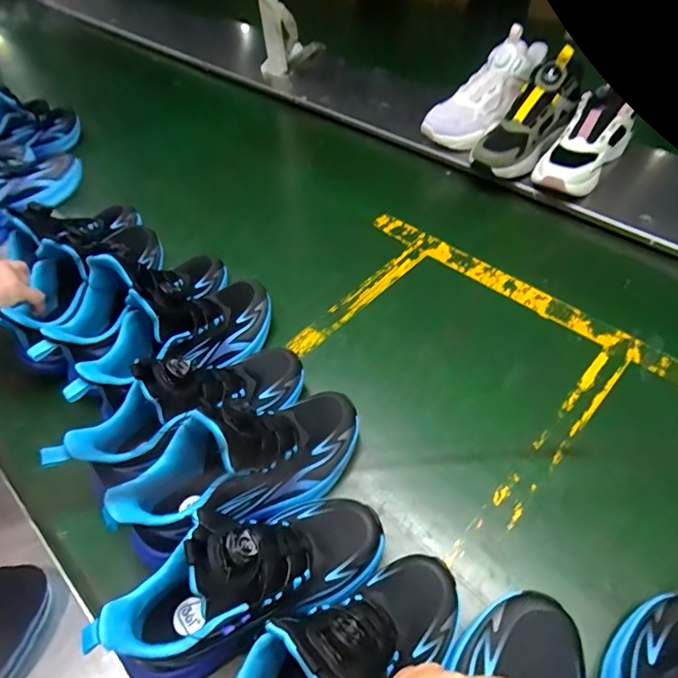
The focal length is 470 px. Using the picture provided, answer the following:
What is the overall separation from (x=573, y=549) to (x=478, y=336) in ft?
0.869

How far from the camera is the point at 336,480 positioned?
1.571 feet

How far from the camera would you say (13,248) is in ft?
2.107

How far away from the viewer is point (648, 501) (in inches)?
18.28

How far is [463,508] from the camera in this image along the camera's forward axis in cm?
46.7

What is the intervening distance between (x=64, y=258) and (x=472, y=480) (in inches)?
20.88

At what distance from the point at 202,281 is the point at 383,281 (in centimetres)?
25.2

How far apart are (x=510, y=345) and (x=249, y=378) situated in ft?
1.075

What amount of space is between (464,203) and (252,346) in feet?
1.611

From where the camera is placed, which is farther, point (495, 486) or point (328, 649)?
point (495, 486)

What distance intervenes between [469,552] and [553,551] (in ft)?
0.251

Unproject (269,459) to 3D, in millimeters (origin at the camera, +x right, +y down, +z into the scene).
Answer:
(-63, 109, 425)

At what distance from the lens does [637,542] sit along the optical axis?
1.442 feet

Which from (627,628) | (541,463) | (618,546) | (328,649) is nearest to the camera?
(328,649)

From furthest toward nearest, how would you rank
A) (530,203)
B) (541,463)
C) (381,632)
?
(530,203)
(541,463)
(381,632)

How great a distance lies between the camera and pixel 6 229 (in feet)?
2.026

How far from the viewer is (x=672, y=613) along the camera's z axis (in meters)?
0.359

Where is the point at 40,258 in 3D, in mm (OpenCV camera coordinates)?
(-352, -94, 552)

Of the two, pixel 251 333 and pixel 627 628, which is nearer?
pixel 627 628

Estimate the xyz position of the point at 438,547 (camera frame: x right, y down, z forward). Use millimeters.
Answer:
(94, 198, 444)

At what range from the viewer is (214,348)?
54.3cm

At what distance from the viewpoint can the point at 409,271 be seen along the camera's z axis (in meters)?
0.694

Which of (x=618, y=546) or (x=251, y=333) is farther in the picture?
(x=251, y=333)
